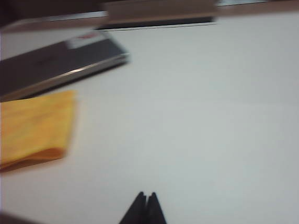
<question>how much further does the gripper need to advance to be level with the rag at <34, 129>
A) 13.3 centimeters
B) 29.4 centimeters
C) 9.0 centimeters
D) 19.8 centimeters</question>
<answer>D</answer>
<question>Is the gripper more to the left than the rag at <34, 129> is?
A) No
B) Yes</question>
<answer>A</answer>
